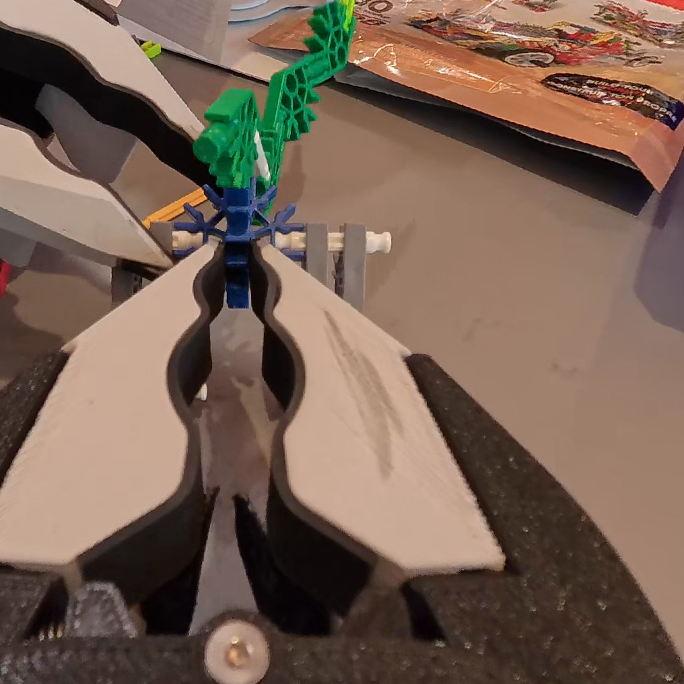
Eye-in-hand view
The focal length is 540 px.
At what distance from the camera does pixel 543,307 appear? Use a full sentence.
Measured from the camera, pixel 543,307 is 24.6 cm away.
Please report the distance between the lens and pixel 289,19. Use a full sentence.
Pixel 289,19 sits 35.5 cm from the camera.
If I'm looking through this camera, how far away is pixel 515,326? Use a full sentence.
Measured from the camera, pixel 515,326 is 23.8 cm away.
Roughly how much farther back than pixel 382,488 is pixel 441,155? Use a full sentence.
Subtracting the depth of pixel 382,488 from that of pixel 441,155 gives 22.5 cm.
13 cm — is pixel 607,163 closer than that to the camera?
No.
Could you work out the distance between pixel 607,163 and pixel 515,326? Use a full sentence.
The actual distance between pixel 607,163 and pixel 515,326 is close to 13.2 cm.
